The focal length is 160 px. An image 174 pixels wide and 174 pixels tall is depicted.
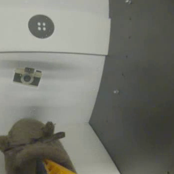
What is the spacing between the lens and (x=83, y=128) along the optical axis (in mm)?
305

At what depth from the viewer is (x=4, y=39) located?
18.8cm

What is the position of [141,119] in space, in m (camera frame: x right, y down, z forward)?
(0.080, 0.045, 0.207)

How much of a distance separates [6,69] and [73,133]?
0.176 metres

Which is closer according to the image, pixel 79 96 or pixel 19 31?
pixel 19 31

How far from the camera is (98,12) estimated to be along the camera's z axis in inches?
9.45

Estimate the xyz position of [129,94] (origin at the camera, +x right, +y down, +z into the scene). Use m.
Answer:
(0.065, 0.011, 0.232)

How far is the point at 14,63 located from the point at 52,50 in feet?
0.193

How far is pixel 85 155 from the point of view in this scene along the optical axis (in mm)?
243

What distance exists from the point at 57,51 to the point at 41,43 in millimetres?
28

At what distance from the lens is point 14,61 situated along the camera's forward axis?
0.207 metres

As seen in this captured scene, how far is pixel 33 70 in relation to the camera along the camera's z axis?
0.738 feet

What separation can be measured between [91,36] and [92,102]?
13.3 cm

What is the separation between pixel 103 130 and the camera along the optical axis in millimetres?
283

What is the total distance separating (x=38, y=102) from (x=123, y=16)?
21.3 centimetres

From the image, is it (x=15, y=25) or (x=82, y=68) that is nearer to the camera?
(x=15, y=25)

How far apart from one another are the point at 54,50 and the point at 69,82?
0.064 m

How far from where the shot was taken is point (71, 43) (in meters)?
0.237

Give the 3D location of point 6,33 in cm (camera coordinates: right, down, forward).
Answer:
(-10.1, -8.6, 18.6)

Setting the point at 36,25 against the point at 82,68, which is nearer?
the point at 36,25

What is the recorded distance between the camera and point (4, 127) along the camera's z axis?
24.0 cm
